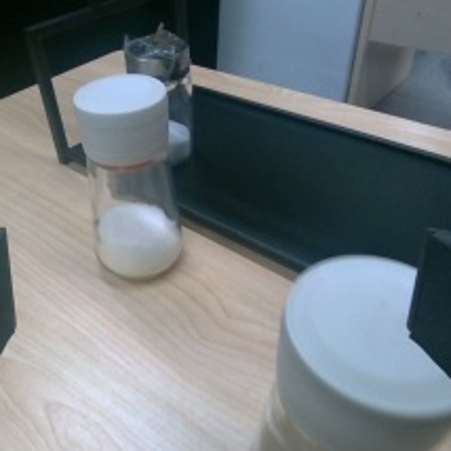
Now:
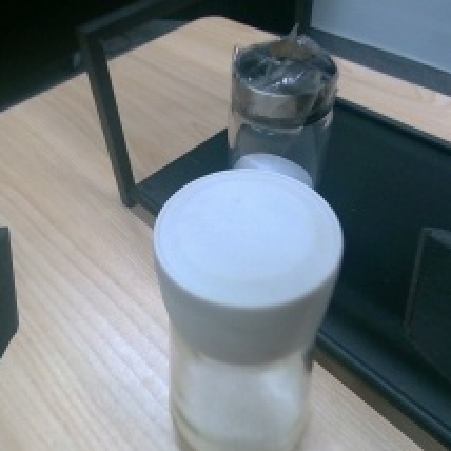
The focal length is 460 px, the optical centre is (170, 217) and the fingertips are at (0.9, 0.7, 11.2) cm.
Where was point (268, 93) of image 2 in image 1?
[146, 60]
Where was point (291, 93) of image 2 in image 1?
[160, 59]
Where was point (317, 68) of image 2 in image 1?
[174, 46]
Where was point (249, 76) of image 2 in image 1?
[135, 53]
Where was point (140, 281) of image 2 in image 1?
[75, 203]
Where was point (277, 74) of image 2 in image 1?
[152, 51]
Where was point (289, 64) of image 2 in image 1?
[160, 45]
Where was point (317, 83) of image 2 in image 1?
[173, 53]
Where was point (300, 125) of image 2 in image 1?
[167, 79]
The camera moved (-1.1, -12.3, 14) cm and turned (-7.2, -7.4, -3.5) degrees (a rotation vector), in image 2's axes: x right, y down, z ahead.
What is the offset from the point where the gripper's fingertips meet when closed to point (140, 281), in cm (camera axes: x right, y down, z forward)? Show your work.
In image 1: (75, 203)
Lens distortion: small
Corrected for the turn = (75, 203) rotated by (7.2, 7.4, 3.5) degrees = (138, 141)
Shift in y = 141 − 281 = -140 px
Pixels from centre = 141 − 217 = -76 px
Depth = (focal length × move down − pixels from centre × move ahead) / shift = (460 × (-12.3) − (-76) × 14) / (-140) = (-5658 − (-1064)) / (-140) = -4594 / (-140) = 32.8 cm
Right of the camera = (x − centre x) × depth / focal length = (140 − 170) × 32.8 / 460 = -2.1 cm
Down from the camera = (y − centre y) × depth / focal length = (281 − 217) × 32.8 / 460 = 4.6 cm
From the fingertips = (right, down, depth) − fingertips = (-2.1, 4.6, 32.8) − (0.9, 0.7, 11.2) = (-3.0, 3.9, 21.6) cm
Between the fingers? no
